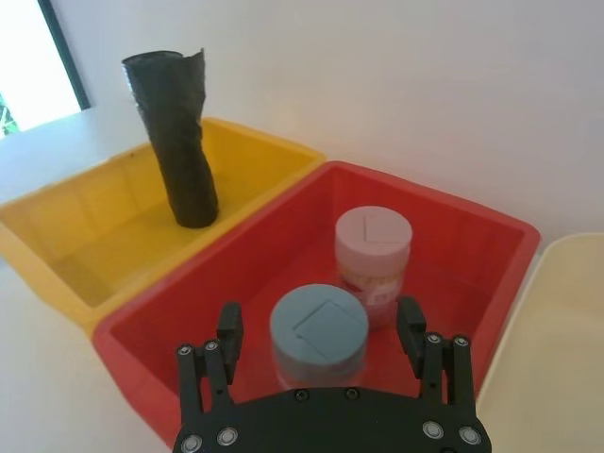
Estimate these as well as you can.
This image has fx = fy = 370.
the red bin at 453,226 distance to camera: 27.0 centimeters
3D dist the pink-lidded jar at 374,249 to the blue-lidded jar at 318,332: 6.6 centimeters
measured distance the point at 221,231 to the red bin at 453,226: 16.8 centimeters
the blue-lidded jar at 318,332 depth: 16.9 centimeters
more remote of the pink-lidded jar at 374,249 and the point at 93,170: The point at 93,170
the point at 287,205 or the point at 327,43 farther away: The point at 327,43
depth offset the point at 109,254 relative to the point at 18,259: 9.8 centimeters
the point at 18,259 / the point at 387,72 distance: 32.3 centimeters
